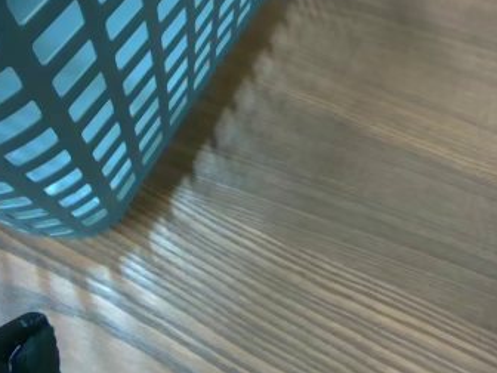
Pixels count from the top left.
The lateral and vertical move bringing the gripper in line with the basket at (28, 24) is 88 mm left and 45 mm up.
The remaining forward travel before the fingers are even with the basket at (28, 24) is 97 mm.
